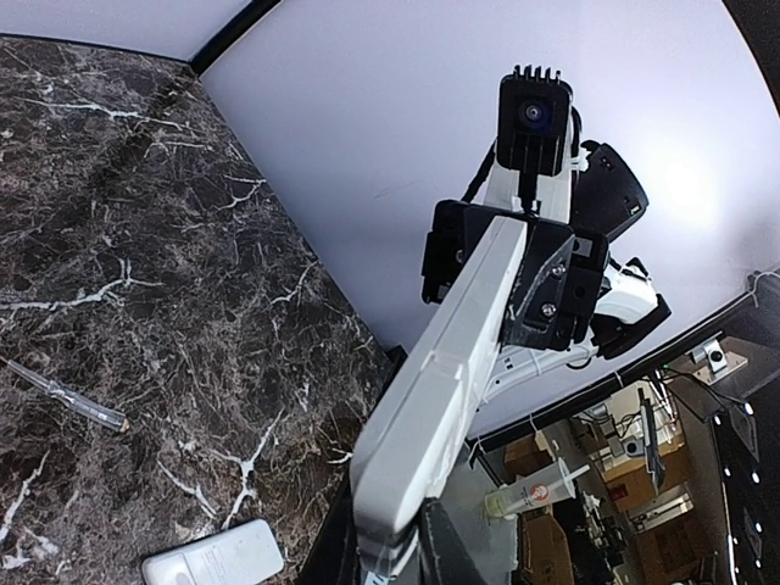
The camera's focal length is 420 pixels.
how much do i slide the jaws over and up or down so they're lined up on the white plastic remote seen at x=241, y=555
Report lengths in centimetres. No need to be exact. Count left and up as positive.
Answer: (12, -23)
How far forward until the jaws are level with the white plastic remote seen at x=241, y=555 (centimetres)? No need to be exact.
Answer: 11
